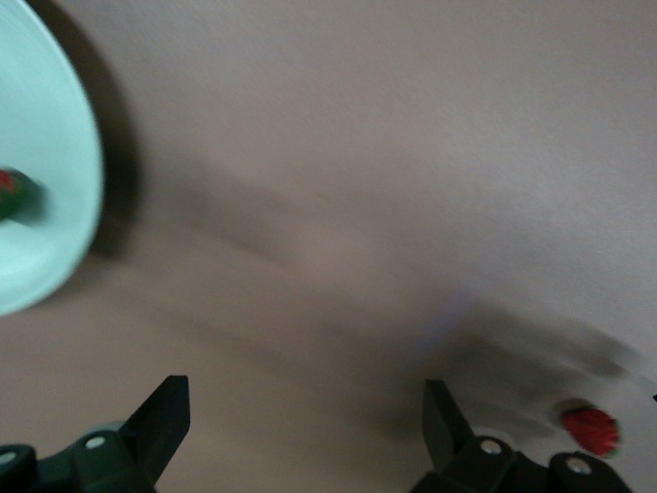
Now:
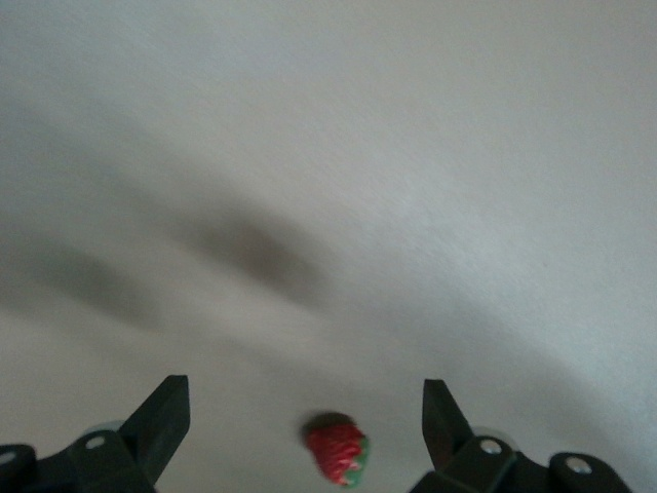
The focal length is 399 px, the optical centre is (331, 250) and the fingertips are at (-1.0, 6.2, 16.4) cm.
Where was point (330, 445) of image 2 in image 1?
[591, 431]
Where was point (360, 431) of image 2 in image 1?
[614, 420]
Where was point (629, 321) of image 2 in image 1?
out of view
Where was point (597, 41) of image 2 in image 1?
out of view
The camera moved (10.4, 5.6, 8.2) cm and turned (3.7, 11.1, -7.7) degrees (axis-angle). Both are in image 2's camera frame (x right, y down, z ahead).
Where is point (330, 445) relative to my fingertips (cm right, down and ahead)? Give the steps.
Match in image 1: (591, 431)
Lens distortion: small
With the camera's turn undone = (591, 431) rotated by (-3.7, -11.1, 7.7) degrees = (473, 471)
Parallax in x = 473 − 330 = 143 px
Pixels from centre = 473 − 331 = 142 px
Depth = (focal length × move right − pixels from centre × move ahead) ÷ parallax = (399 × 10.4 − 142 × 8.2) ÷ 143 = (4149.6 − 1164.4) ÷ 143 = 2985.2 ÷ 143 = 20.9 cm
Right of the camera = (x − centre x) × depth ÷ focal length = (330 − 331) × 20.9 ÷ 399 = -0.1 cm
Down from the camera = (y − centre y) × depth ÷ focal length = (445 − 250) × 20.9 ÷ 399 = 10.2 cm
Offset = (right, down, depth) − fingertips = (-0.1, 10.2, 20.9) − (-1.0, 6.2, 16.4) = (0.9, 4.0, 4.5) cm
If I closed now, would that point be between the fingertips? no
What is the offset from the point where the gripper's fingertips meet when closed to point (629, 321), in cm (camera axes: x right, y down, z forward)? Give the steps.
Match in image 1: out of view, so can't triangulate
Estimated depth ≈ 25.1 cm
Right of the camera ≈ 19.0 cm
Down from the camera ≈ 4.5 cm
Offset = (right, down, depth) − fingertips = (19.0, 4.5, 25.1) − (-1.0, 6.2, 16.4) = (20.0, -1.7, 8.7) cm
If I closed now, would that point be between the fingertips? no
